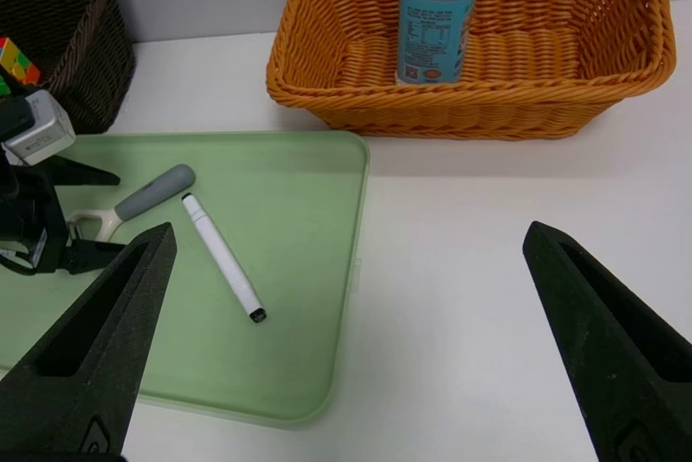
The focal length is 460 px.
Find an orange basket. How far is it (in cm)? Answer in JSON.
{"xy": [566, 55], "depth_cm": 42.1}
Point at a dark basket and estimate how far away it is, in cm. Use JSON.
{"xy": [81, 62], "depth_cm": 45.7}
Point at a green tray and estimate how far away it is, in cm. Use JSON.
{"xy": [278, 189], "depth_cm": 43.7}
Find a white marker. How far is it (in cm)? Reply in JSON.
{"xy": [209, 233], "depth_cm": 41.4}
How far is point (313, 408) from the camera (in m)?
0.338
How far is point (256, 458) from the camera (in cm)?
33.2
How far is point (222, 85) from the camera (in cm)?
52.8
